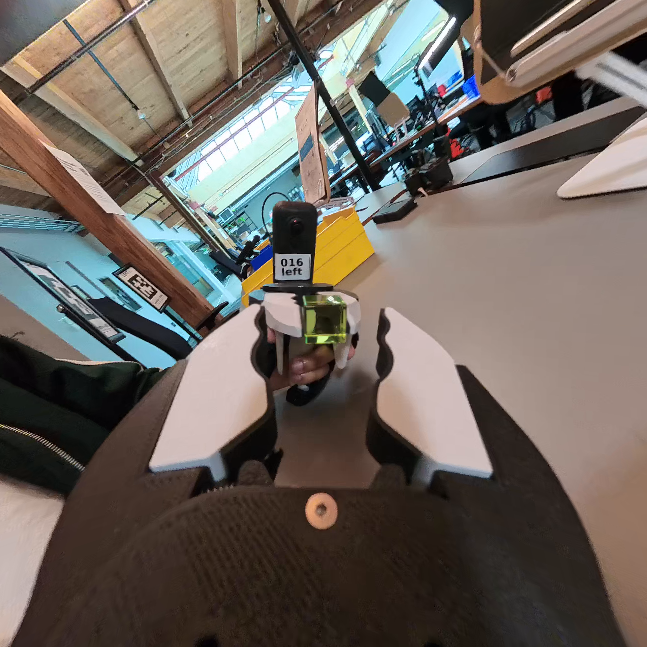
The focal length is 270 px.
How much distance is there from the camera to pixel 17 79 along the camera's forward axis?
2381 mm

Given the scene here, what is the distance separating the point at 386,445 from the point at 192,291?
2005 millimetres

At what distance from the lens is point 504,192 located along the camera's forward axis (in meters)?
0.41

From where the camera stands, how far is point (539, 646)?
0.04 metres

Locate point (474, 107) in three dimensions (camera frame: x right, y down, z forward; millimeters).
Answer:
(968, -1382, 1735)

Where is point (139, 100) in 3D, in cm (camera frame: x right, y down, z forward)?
(-278.4, -335.8, 409.5)

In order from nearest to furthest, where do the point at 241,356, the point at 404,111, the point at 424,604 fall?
the point at 424,604 → the point at 241,356 → the point at 404,111

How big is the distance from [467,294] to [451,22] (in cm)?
226.9

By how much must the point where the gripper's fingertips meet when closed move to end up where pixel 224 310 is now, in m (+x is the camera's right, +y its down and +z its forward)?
(-1.510, -0.186, 4.001)

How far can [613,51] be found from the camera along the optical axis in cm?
115.0

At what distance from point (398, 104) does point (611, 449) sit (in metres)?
2.93

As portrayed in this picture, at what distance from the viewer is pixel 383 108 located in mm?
2413

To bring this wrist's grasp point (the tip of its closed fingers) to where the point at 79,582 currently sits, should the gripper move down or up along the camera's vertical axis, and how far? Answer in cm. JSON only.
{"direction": "down", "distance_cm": 4.9}

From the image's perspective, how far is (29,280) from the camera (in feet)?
10.94

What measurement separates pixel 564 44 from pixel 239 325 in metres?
0.33

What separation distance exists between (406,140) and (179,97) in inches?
158.21

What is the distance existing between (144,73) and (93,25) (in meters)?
1.04

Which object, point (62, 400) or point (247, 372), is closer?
point (247, 372)

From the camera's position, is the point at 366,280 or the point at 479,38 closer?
the point at 479,38

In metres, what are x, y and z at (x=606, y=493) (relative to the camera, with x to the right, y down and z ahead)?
(0.124, 0.075, 0.119)

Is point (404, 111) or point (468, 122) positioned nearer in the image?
point (468, 122)

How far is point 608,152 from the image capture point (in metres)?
0.31

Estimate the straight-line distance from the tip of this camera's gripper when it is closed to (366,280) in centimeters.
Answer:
35.3

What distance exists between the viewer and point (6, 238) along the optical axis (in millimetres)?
3461

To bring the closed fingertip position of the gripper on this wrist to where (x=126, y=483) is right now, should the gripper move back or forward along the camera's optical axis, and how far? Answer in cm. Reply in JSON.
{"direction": "back", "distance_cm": 8.8}

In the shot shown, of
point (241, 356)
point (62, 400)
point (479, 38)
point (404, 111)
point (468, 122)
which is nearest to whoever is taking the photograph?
point (241, 356)

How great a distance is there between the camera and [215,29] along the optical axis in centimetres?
394.9
